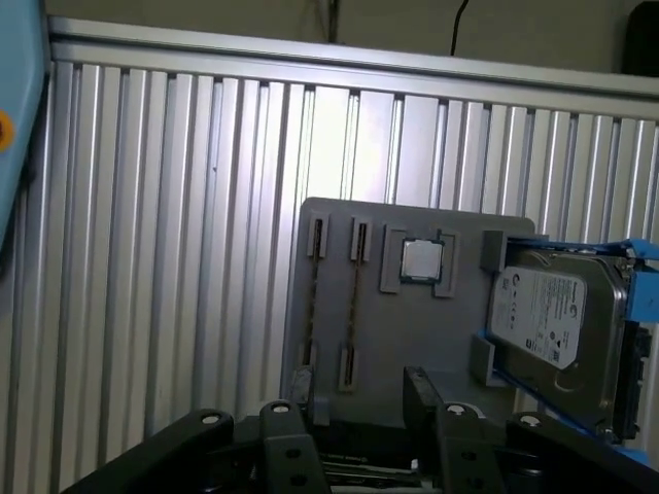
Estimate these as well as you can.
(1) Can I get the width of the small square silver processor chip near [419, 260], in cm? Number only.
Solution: 3
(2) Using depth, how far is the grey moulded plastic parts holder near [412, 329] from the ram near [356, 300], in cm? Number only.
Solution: 6
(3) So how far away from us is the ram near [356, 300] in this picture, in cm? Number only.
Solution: 35
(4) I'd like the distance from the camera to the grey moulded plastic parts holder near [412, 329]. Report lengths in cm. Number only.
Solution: 36
